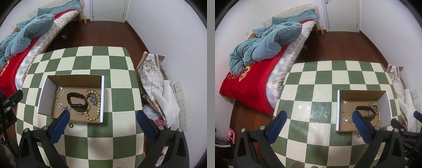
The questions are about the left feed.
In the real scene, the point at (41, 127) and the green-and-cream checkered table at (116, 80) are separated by 33.0 centimetres, point to point.
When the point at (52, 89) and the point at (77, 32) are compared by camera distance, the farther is the point at (77, 32).
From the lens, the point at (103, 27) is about 134.0 centimetres away.
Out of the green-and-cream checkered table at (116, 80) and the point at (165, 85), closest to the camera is the green-and-cream checkered table at (116, 80).
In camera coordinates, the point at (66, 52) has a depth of 34.4 centimetres.
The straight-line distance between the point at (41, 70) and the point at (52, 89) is 17.0 centimetres.
